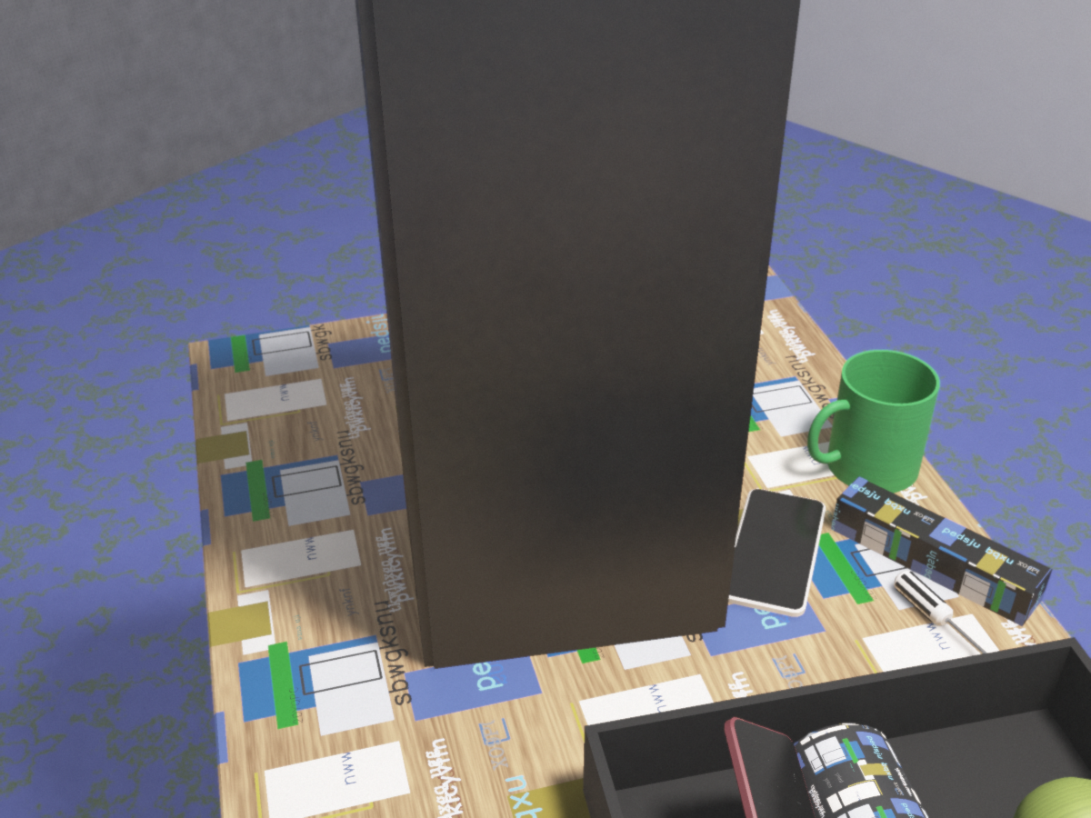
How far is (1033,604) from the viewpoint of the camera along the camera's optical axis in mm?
1029

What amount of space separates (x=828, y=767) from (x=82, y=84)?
310.4 cm

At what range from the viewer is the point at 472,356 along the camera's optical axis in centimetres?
82.0

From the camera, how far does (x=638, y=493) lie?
0.921 meters

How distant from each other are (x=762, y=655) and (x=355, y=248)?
2.526 metres

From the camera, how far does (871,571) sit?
1086 millimetres

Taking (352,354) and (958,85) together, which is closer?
(352,354)

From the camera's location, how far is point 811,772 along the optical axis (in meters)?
0.825

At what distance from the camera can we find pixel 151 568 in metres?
2.374

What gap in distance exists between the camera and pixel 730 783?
90.7cm

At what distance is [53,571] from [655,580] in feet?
5.723

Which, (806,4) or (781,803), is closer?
(781,803)

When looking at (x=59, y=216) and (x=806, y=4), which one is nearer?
(x=59, y=216)

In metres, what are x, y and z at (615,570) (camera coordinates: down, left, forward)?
(0.127, -0.055, 0.966)

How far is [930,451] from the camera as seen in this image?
104.03 inches

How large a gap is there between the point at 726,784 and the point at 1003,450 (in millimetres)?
1944

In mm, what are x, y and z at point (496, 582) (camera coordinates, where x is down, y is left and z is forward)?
(134, 38, 952)
